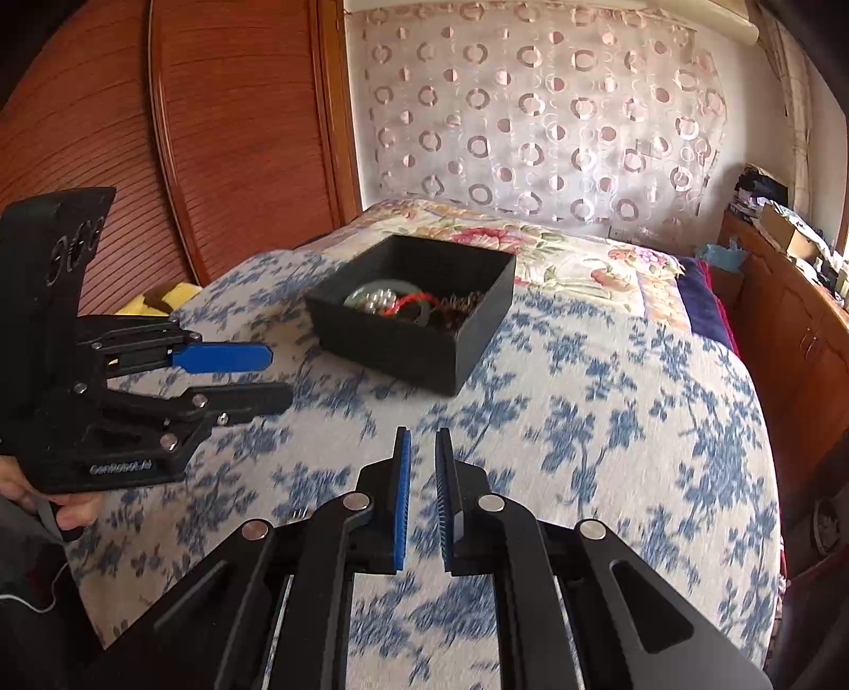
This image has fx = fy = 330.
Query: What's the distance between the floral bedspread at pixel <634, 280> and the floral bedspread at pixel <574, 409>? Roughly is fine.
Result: 954 mm.
